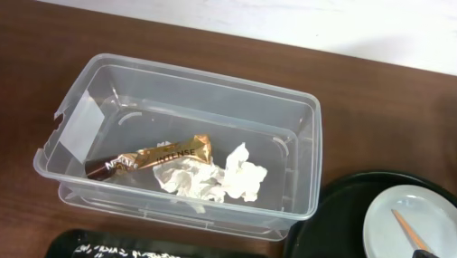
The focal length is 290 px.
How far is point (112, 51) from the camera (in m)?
0.533
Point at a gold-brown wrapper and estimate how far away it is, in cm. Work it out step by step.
Position in the image: (194, 148)
Endpoints: (85, 167), (210, 148)
Apparent span = √((210 - 85)² + (167 - 148)²) = 126 px
Actual span ≈ 16.4 cm
Depth = focal length × actual span / apparent span = 290 × 16.4 / 126 = 37.7 cm
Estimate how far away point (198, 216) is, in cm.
38.6
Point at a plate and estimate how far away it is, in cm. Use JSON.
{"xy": [437, 222], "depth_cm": 46.9}
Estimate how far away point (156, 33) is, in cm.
57.1
